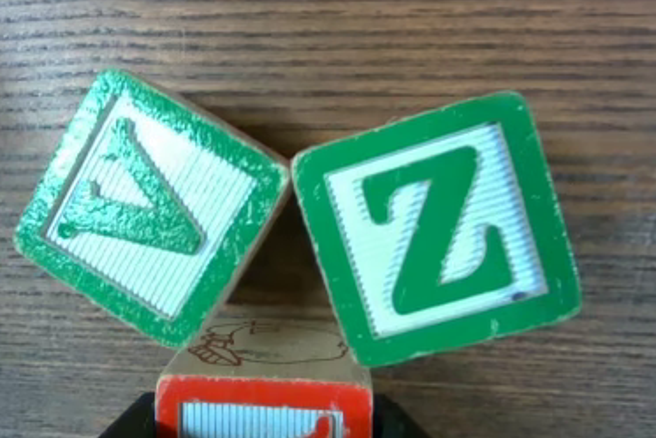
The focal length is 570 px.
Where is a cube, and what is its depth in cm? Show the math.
Position in the image: (426, 197)
Endpoints: (320, 267), (555, 198)
Size in the image = sqrt((555 - 320)**2 + (267 - 198)**2) = 245 px
Physical size ~ 3.1 cm
Depth = focal length * physical size / size in the image = 570 * 3.1 / 245 = 7.2 cm
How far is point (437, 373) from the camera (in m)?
0.106
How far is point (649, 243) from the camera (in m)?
0.099
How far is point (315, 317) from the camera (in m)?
0.107
